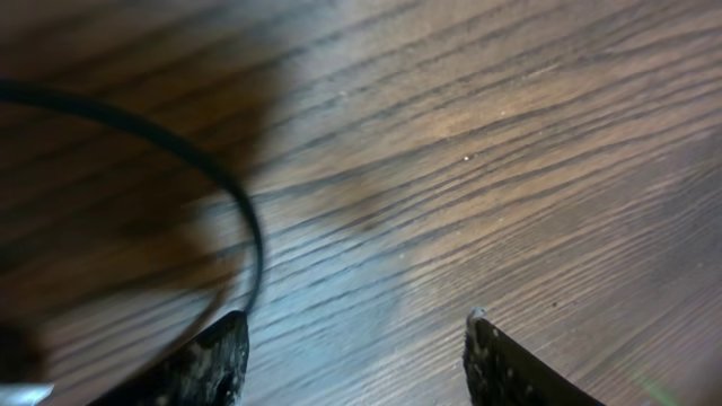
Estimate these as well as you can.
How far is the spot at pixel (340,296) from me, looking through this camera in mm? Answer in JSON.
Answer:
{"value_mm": 119}
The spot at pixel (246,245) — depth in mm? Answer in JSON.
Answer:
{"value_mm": 101}
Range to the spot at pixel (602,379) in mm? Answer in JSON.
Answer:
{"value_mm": 217}
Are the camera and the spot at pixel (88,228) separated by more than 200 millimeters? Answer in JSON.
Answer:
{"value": false}
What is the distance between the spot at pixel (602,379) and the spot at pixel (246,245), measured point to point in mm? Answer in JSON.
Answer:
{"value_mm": 231}
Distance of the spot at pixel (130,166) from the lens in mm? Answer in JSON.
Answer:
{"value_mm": 83}
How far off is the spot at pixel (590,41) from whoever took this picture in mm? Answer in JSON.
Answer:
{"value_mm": 120}
